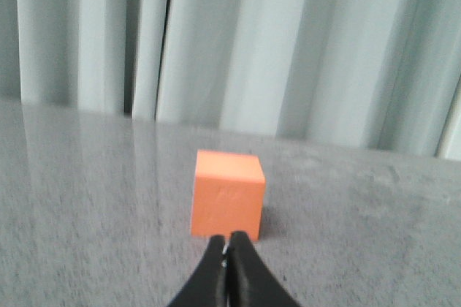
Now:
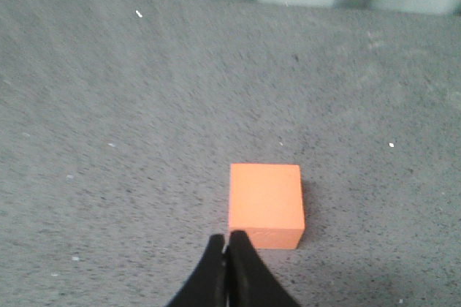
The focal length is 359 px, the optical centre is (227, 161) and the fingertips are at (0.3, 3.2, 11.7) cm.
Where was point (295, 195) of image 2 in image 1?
[256, 169]
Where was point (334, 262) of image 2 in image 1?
[298, 252]
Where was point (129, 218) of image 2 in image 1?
[87, 214]
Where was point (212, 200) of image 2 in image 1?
[174, 208]
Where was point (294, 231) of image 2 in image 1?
[256, 186]
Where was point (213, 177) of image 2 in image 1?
[176, 195]
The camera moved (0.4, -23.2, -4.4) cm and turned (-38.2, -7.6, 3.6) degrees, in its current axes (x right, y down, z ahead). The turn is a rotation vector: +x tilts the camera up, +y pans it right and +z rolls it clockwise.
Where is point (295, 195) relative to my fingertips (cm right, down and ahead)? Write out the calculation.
Match in image 1: (256, 169)
Lens distortion: small
Without the rotation = (256, 169) rotated by (38.2, 7.6, -3.6) degrees = (312, -117)
Parallax in y = -117 - 195 = -312 px
Pixels from centre = -117 - 161 = -278 px
Depth = (focal length * move down - pixels from centre * move ahead) / parallax = (359 * (-23.2) - (-278) * (-4.4)) / (-312) = (-8328.8 - 1223.2) / (-312) = -9552 / (-312) = 30.6 cm
Right of the camera = (x - centre x) * depth / focal length = (295 - 227) * 30.6 / 359 = 5.8 cm
Down from the camera = (y - centre y) * depth / focal length = (195 - 161) * 30.6 / 359 = 2.9 cm
Offset = (right, down, depth) - fingertips = (5.8, 2.9, 30.6) - (0.3, 3.2, 11.7) = (5.5, -0.3, 18.9) cm
If I closed now, would that point be between the fingertips? no
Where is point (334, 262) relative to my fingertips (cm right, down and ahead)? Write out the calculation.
Match in image 1: (298, 252)
Lens distortion: small
Without the rotation = (298, 252) rotated by (38.2, 7.6, -3.6) degrees = (355, -7)
Parallax in y = -7 - 262 = -269 px
Pixels from centre = -7 - 161 = -168 px
Depth = (focal length * move down - pixels from centre * move ahead) / parallax = (359 * (-23.2) - (-168) * (-4.4)) / (-269) = (-8328.8 - 739.2) / (-269) = -9068 / (-269) = 33.7 cm
Right of the camera = (x - centre x) * depth / focal length = (334 - 227) * 33.7 / 359 = 10.0 cm
Down from the camera = (y - centre y) * depth / focal length = (262 - 161) * 33.7 / 359 = 9.5 cm
Offset = (right, down, depth) - fingertips = (10.0, 9.5, 33.7) - (0.3, 3.2, 11.7) = (9.7, 6.3, 22.0) cm
If I closed now, would that point be between the fingertips? no
